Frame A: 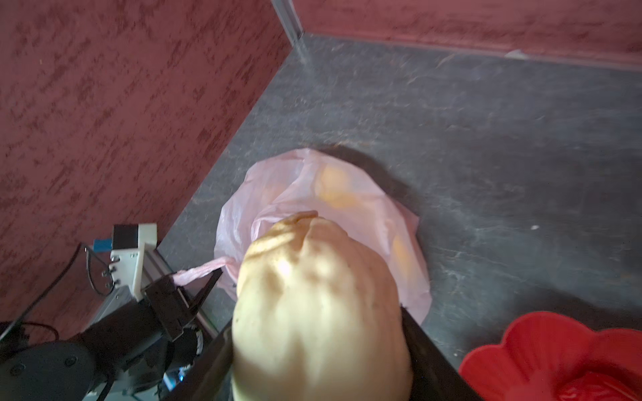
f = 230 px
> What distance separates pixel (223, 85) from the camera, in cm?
61.7 centimeters
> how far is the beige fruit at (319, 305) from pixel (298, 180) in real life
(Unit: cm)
30.1 centimeters
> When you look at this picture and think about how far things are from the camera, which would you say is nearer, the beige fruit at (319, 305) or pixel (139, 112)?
The beige fruit at (319, 305)
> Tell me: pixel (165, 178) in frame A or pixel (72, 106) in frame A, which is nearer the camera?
Pixel (72, 106) in frame A
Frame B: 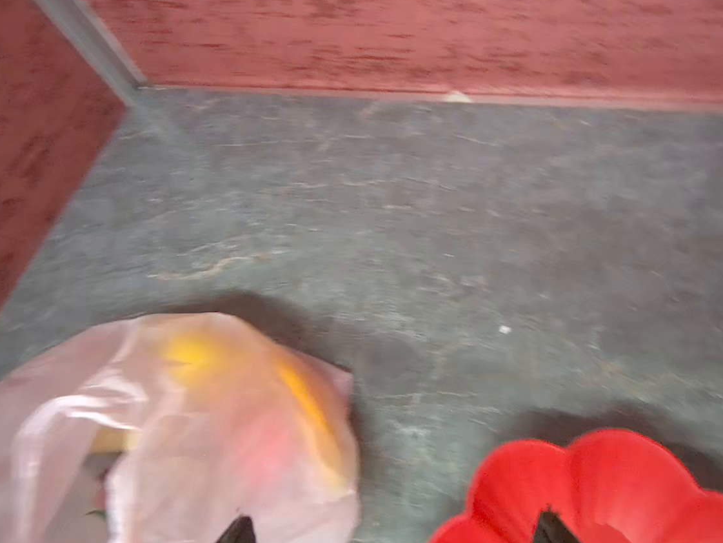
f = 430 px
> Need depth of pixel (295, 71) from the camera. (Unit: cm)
66.9 centimeters
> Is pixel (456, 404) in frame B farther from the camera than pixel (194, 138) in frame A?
No
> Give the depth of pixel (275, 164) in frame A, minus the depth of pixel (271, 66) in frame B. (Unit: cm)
-28.3 centimeters
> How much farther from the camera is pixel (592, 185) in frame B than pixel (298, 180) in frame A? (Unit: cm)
9.5 centimeters
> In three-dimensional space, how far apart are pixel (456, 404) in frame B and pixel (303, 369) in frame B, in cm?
14.6 centimeters
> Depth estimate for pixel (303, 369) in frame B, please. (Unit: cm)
40.6 centimeters
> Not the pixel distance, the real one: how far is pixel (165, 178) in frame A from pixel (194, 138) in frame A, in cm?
12.2 centimeters
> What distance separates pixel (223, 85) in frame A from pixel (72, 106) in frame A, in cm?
31.0 centimeters
